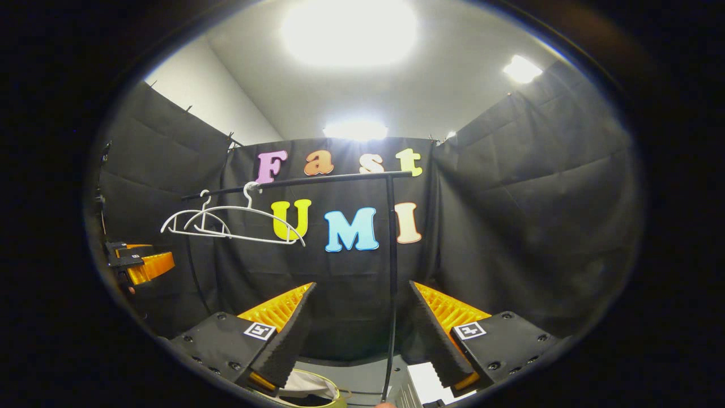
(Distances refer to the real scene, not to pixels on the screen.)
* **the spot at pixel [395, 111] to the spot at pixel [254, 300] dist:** 3090 millimetres
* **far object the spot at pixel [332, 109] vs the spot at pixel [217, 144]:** the spot at pixel [332, 109]
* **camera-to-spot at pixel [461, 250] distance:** 860 millimetres
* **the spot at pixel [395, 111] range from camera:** 2416 millimetres
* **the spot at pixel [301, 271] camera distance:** 1014 millimetres
